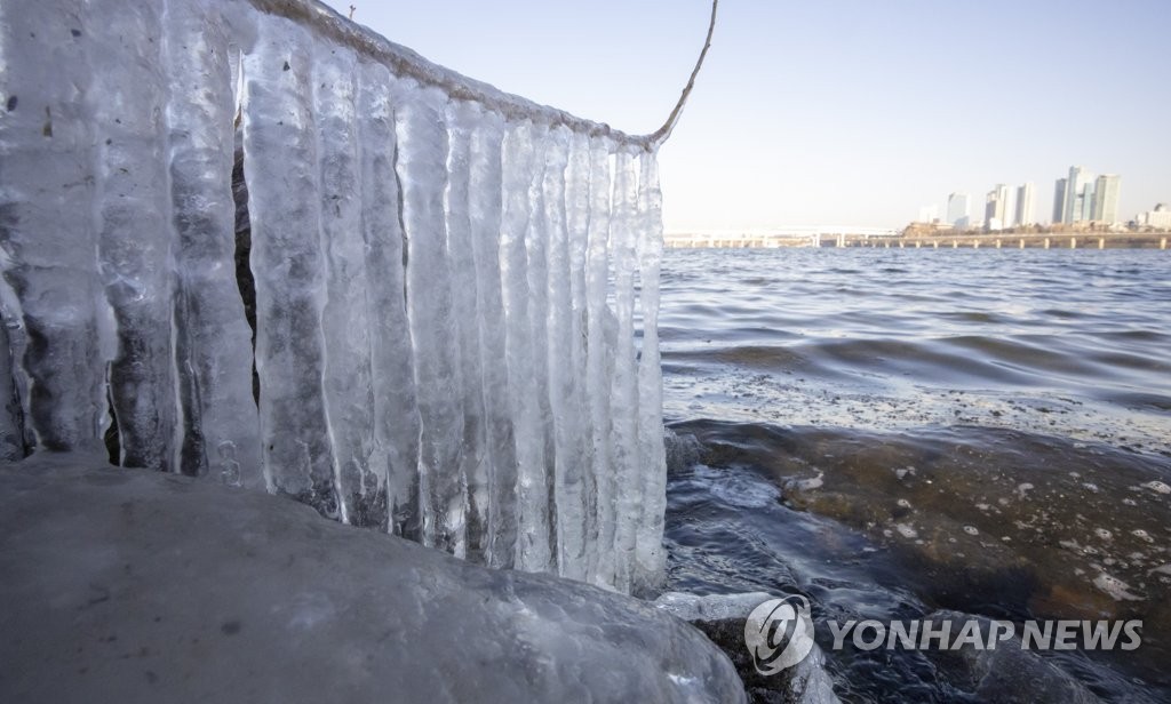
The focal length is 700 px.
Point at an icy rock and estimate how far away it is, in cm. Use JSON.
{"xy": [711, 605], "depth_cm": 81.4}
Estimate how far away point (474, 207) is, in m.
0.706
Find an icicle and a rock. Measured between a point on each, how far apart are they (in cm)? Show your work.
Icicle: at (286, 263), depth: about 54.1 cm
Rock: at (732, 644), depth: about 73.8 cm
Gap in the image plane: about 53.6 cm
Depth gap = 73.8 - 54.1 = 19.7 cm
Total distance = sqrt(gap in the image plane^2 + depth gap^2) = sqrt(53.6^2 + 19.7^2) = 57.1 cm
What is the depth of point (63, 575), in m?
0.353
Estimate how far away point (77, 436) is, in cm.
45.6
